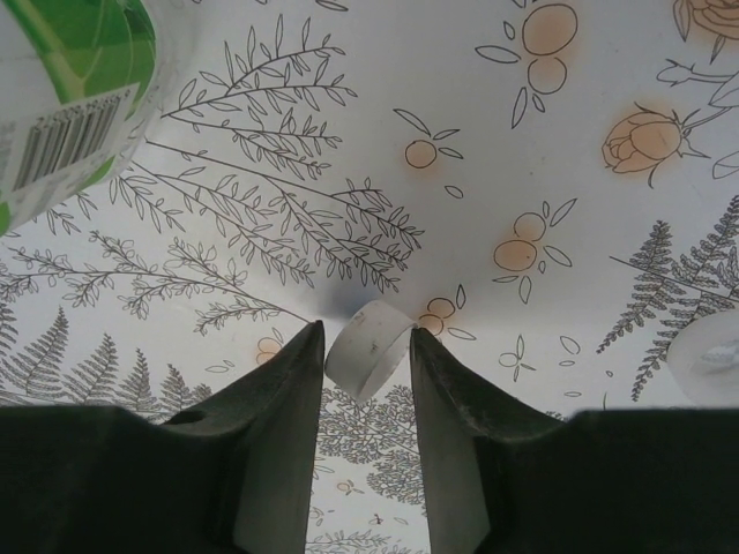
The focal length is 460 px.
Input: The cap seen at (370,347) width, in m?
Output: 0.031
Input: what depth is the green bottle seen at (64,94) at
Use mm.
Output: 72
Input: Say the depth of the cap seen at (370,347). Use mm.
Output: 139
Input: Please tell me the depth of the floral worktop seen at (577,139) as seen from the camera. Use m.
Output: 0.120
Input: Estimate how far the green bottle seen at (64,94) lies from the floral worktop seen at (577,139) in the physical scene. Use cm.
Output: 11.5
